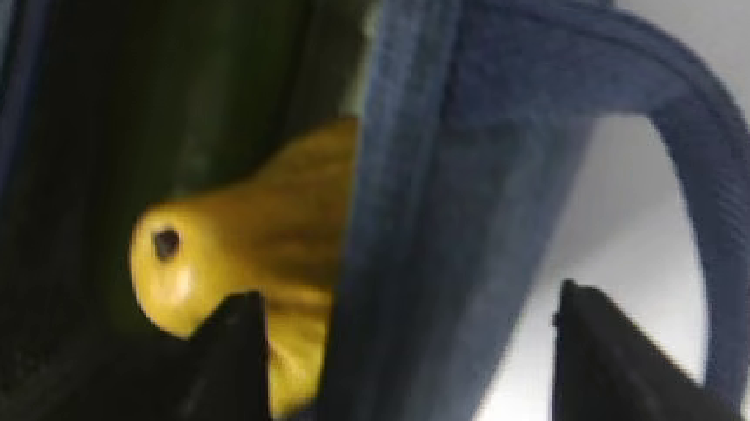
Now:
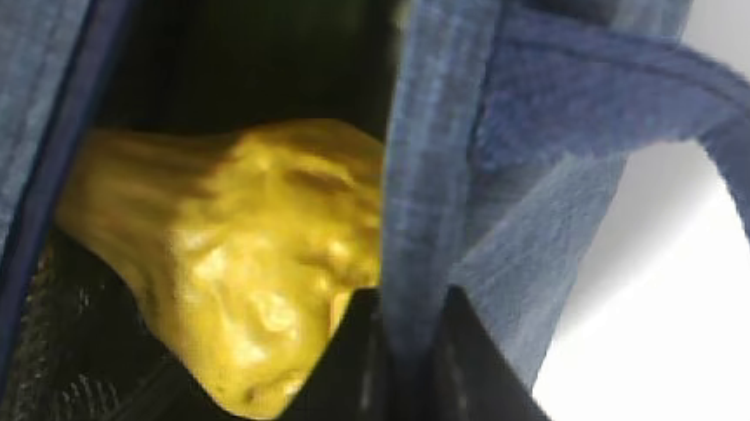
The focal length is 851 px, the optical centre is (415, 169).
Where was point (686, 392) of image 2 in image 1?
out of view
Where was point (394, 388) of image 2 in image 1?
on the gripper
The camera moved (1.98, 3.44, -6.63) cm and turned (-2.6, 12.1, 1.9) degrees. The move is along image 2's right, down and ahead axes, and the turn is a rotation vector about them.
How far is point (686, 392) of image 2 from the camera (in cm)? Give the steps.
Match in image 1: out of view, so can't triangulate
Estimated depth: about 28.6 cm
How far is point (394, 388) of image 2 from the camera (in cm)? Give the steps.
Match in image 1: it moves with the camera, so can't triangulate
Estimated depth: about 9.6 cm
